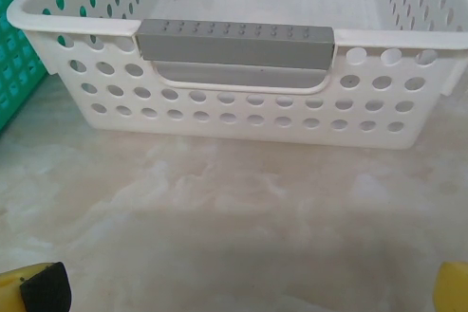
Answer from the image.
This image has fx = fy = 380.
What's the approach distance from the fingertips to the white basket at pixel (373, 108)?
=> 10.5 centimeters.
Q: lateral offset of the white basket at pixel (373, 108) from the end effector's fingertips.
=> Right: 6.1 centimeters.
